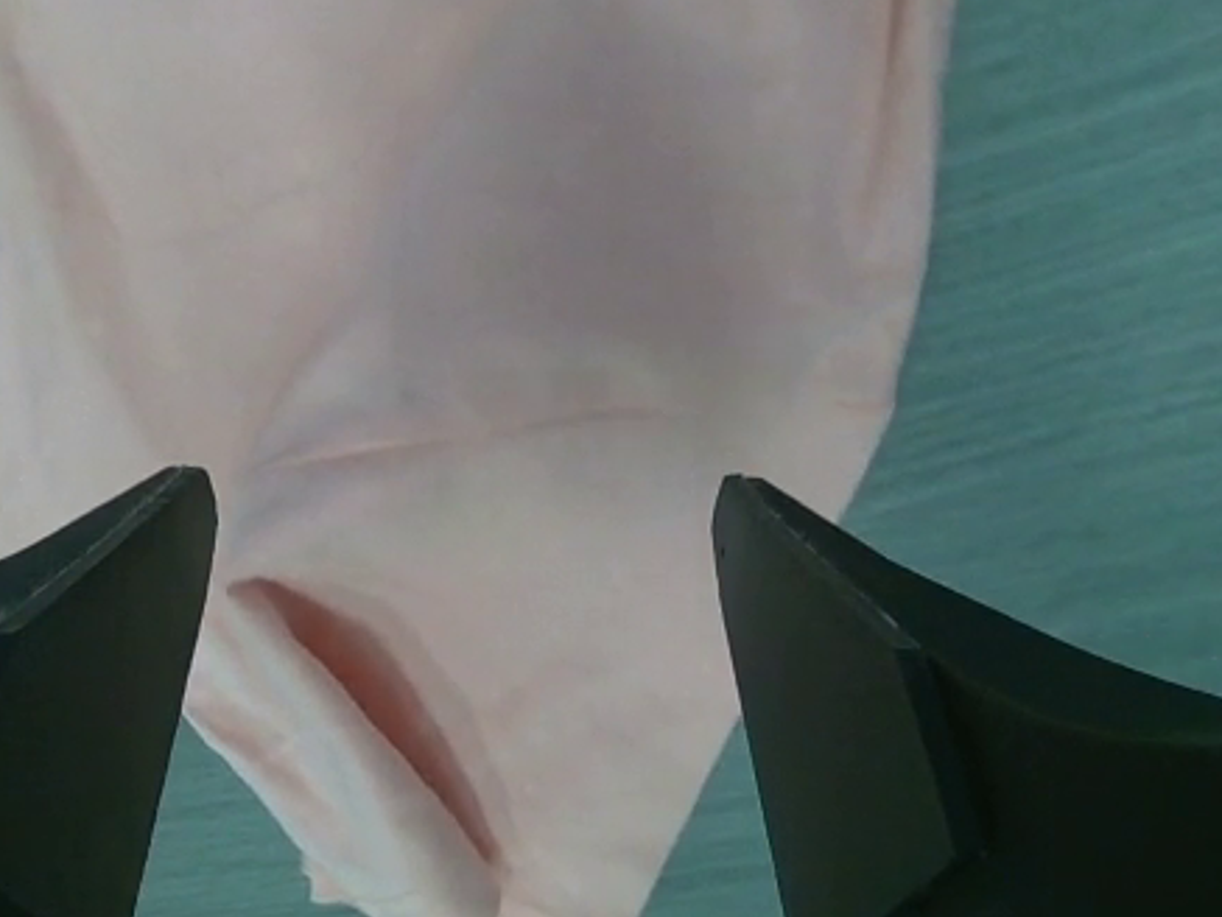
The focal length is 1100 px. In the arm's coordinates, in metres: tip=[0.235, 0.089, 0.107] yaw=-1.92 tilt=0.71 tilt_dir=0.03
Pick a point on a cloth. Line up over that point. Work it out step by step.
Cloth: pixel (381, 110)
Going straight down, the gripper lands at: (592, 365)
Offset right in the image ~ -0.046 m
Offset up in the image ~ 0.053 m
Image right, in the arm's axes = (cos(yaw), sin(yaw)) = (cos(-1.92), sin(-1.92)) = (-0.342, -0.940)
Image up, in the arm's axes = (-sin(yaw), cos(yaw)) = (0.940, -0.342)
Move = offset right * image right + offset up * image up = -0.046 * (-0.342, -0.940) + 0.053 * (0.940, -0.342) = (0.066, 0.025) m
Goal = tip + move = (0.235, 0.089) + (0.066, 0.025) = (0.301, 0.114) m
Length of the move = sqrt(0.066**2 + 0.025**2) = 0.071 m
Lined up to begin with (within 0.02 m)? 0.071 >= 0.02, so no
